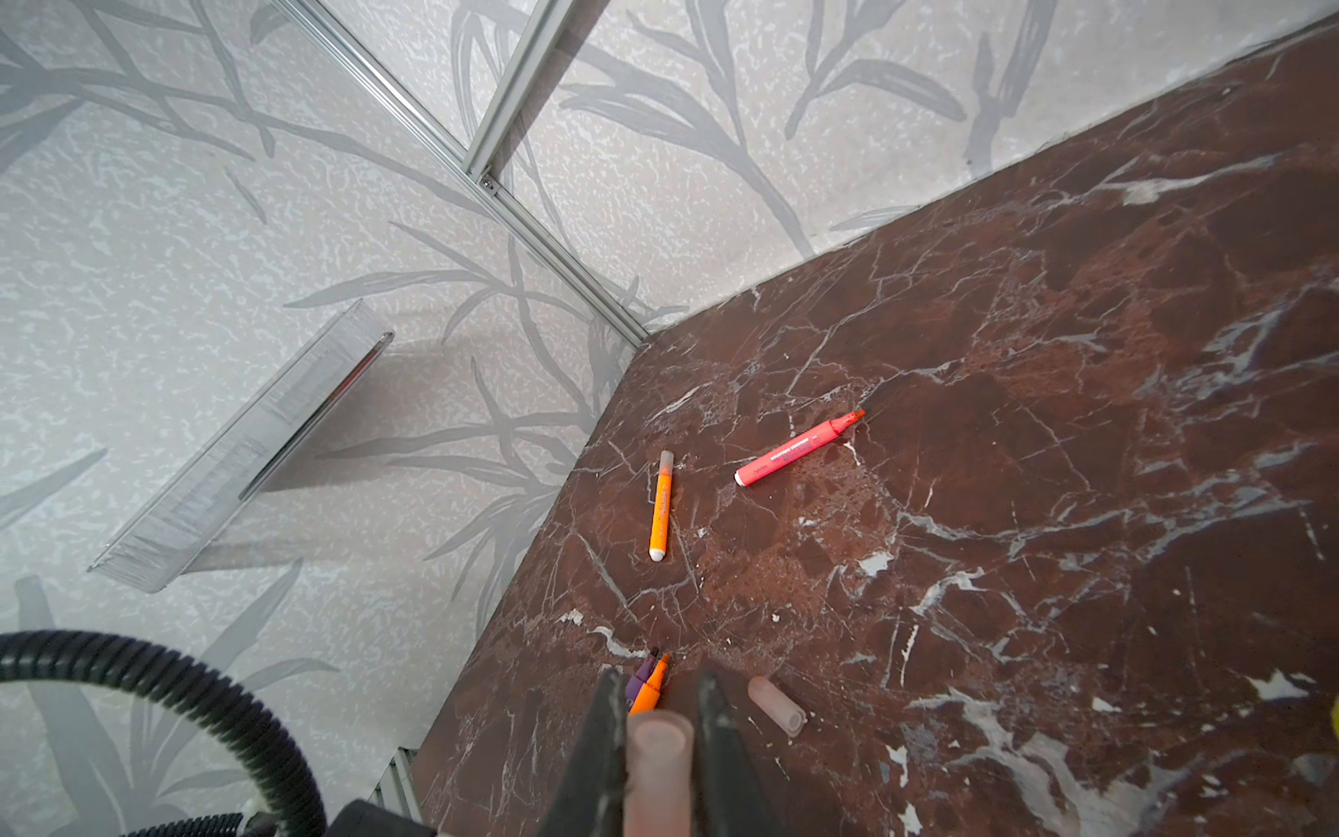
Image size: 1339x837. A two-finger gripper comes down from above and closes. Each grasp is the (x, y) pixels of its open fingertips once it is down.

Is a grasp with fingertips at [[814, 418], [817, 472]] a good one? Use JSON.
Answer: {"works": true}

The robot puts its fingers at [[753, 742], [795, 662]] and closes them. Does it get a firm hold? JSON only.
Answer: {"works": true}

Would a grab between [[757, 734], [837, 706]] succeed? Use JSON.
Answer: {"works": false, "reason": "slips"}

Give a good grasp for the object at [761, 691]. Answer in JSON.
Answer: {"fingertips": [[764, 736], [794, 677]]}

